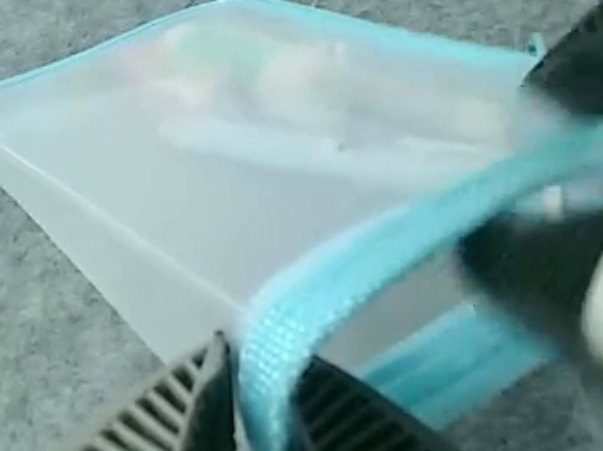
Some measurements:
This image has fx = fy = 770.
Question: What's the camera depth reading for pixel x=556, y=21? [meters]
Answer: 0.276 m.

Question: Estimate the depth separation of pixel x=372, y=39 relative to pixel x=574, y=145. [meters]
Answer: 0.102 m.

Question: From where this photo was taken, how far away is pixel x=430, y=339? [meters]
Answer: 0.142 m.

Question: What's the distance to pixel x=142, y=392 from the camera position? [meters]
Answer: 0.111 m.

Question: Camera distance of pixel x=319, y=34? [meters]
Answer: 0.254 m.

